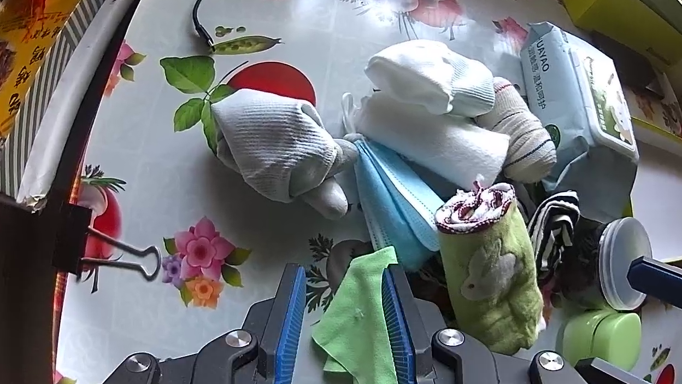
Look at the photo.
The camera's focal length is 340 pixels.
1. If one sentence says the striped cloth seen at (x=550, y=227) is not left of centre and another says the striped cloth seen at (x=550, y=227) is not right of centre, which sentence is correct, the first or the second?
the first
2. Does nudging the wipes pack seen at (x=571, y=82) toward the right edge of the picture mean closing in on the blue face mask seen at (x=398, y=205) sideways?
no
